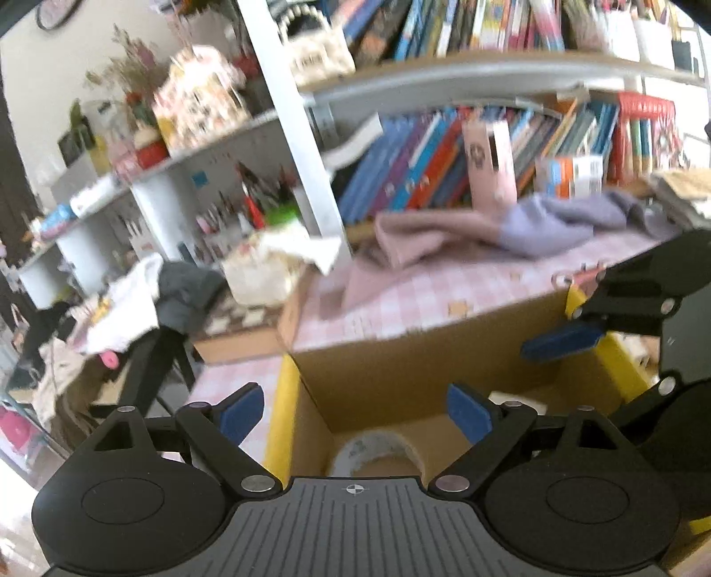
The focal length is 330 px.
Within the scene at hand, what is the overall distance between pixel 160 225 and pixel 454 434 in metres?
0.737

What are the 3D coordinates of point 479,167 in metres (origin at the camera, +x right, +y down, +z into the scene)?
(0.204, -0.231, 0.490)

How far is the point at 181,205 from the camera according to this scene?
744mm

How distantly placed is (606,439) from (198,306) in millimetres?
632

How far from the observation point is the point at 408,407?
0.286 meters

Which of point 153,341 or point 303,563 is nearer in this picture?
point 303,563

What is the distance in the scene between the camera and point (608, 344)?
173 mm

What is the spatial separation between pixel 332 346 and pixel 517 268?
34.1cm

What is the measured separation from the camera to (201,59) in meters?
0.383

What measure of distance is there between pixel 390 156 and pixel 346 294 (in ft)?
0.944

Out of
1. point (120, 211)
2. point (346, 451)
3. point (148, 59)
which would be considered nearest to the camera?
point (346, 451)

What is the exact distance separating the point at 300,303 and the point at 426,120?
0.390 meters

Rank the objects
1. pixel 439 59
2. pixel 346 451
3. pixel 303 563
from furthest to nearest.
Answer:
1. pixel 439 59
2. pixel 346 451
3. pixel 303 563

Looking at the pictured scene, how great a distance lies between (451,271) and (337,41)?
1.345 feet

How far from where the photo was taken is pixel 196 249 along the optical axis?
757mm

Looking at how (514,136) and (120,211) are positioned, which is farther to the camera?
(120,211)

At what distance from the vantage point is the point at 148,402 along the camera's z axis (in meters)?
0.463

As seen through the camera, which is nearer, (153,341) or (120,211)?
(153,341)

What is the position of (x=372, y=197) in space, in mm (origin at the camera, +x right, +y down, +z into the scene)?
(29, -207, 607)

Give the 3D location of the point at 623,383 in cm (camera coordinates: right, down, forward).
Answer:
(16.8, 4.8, 15.4)

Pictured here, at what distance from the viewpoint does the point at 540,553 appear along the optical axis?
1.43 inches

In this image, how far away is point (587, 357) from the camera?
8.03 inches

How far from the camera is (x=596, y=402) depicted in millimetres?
195
